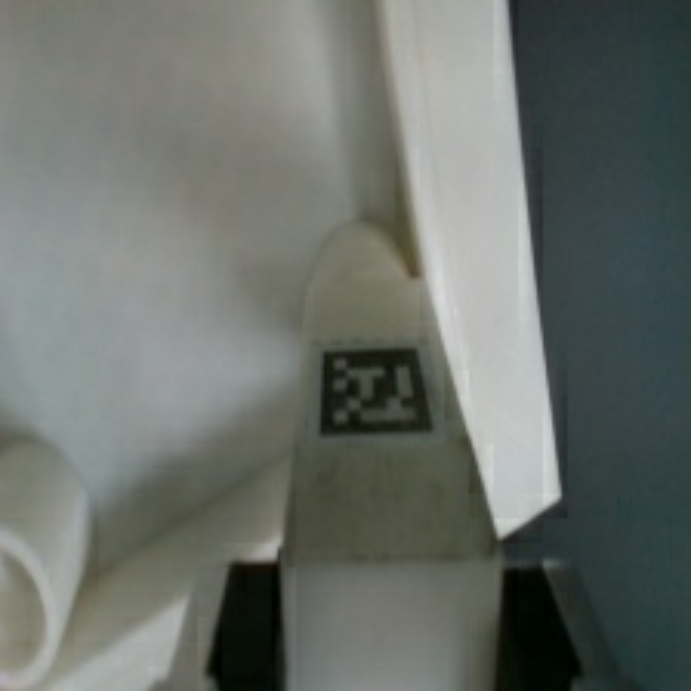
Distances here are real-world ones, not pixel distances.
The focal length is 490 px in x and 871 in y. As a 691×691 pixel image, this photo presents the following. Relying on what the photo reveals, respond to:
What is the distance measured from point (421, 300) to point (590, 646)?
0.190ft

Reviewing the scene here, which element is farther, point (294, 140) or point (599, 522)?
point (599, 522)

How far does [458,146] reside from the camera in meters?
0.12

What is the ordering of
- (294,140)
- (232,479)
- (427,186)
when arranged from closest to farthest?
(427,186), (294,140), (232,479)

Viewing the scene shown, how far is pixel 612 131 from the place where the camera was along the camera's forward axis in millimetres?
150

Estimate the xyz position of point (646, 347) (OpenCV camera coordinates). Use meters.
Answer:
(0.101, 0.001, 0.168)

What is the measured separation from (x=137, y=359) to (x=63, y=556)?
40 mm

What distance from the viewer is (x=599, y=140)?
150mm

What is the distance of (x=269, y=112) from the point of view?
0.14 metres

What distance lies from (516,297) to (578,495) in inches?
2.90

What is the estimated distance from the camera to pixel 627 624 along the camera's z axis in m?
0.20

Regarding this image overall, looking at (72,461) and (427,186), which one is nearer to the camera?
(427,186)

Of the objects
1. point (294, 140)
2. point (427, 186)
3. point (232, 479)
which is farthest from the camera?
point (232, 479)

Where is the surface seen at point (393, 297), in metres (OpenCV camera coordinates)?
(0.010, -0.005, 0.109)

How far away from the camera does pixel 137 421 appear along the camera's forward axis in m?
0.16

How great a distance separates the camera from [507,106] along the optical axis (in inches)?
4.68

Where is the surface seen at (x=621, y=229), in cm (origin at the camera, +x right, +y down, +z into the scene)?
(8.7, -2.0, 15.8)

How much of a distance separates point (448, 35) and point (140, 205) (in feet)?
0.31

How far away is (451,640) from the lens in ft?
0.23

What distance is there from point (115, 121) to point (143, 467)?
0.07 m

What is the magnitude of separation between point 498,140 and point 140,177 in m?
0.10

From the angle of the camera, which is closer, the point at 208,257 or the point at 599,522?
the point at 208,257

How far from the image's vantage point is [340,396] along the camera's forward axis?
0.09 metres
